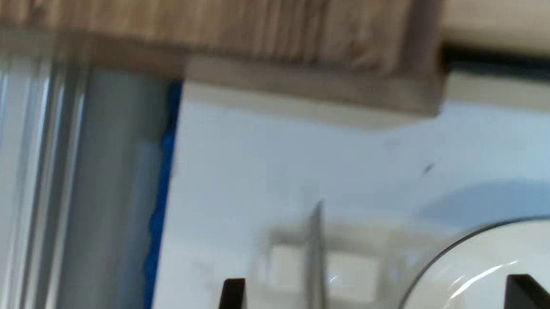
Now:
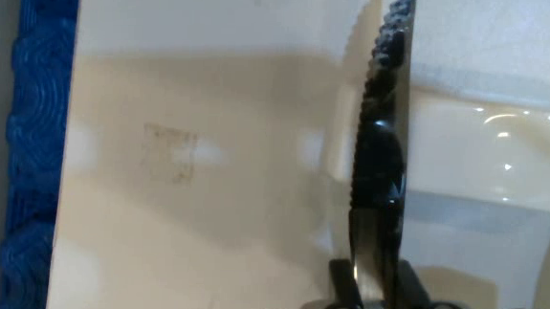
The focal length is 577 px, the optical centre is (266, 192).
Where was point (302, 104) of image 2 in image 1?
[260, 252]
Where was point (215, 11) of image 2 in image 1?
[222, 211]
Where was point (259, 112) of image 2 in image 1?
[241, 255]
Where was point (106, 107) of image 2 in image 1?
[175, 254]
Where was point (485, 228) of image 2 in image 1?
out of view
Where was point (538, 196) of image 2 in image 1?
[359, 295]
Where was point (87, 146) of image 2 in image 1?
[166, 272]
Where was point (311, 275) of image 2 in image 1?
out of view
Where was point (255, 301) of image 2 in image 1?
out of view
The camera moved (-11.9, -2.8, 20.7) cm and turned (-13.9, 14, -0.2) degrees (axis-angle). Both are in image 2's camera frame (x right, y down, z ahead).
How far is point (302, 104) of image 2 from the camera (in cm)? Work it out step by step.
Same point in image 1: (260, 252)
Lens distortion: small
Corrected for the turn = (260, 252) rotated by (13.9, -14, 0.2) degrees = (115, 110)
Shift in x = 115 - 302 = -187 px
Pixels from centre = 115 - 266 = -151 px
Depth = (focal length · move right - pixels from centre · move ahead) / shift = (577 · (-11.9) - (-151) · 20.7) / (-187) = (-6866.3 - (-3125.7)) / (-187) = -3740.6 / (-187) = 20.0 cm
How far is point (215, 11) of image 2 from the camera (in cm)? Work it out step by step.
Same point in image 1: (222, 211)
Lens distortion: small
Corrected for the turn = (222, 211) rotated by (13.9, -14, 0.2) degrees = (71, 65)
Shift in x = 71 - 215 = -144 px
Pixels from centre = 71 - 266 = -195 px
Depth = (focal length · move right - pixels from centre · move ahead) / shift = (577 · (-11.9) - (-195) · 20.7) / (-144) = (-6866.3 - (-4036.5)) / (-144) = -2829.8 / (-144) = 19.7 cm
